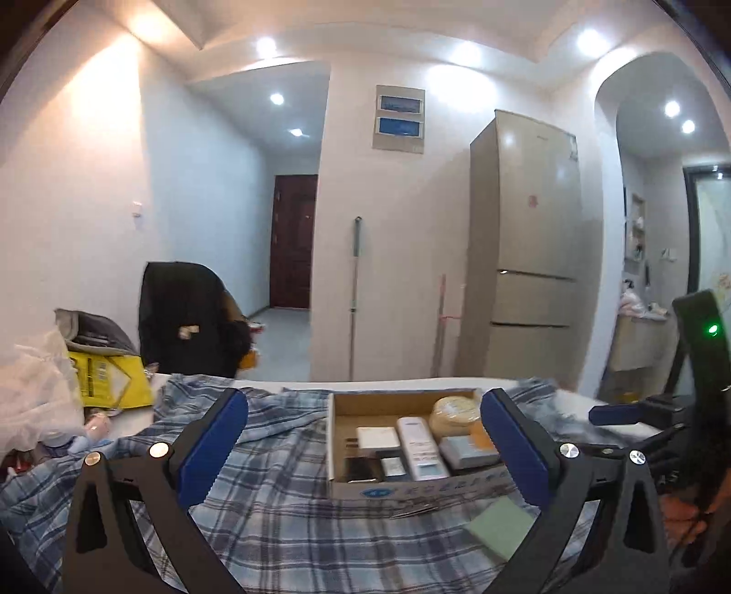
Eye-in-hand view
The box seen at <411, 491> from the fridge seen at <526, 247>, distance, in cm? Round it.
around 124 cm
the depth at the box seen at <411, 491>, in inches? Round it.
around 9 in
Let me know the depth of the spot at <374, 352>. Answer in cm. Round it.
around 175 cm
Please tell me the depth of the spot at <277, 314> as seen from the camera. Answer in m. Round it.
around 4.04 m
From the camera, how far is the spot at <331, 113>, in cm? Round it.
around 150 cm
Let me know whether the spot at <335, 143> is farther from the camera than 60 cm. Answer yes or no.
yes
